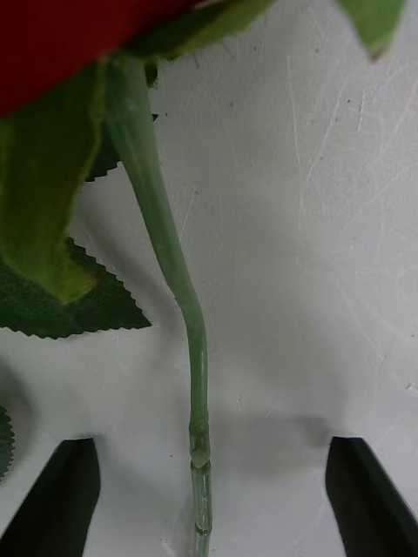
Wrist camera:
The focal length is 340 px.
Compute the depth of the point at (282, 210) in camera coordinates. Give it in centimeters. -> 8.4
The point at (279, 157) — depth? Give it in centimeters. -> 8.0
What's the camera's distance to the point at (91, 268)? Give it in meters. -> 0.086
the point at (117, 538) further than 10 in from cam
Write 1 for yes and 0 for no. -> 0
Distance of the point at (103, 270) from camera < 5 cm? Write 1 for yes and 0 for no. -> 0
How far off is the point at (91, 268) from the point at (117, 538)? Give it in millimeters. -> 102
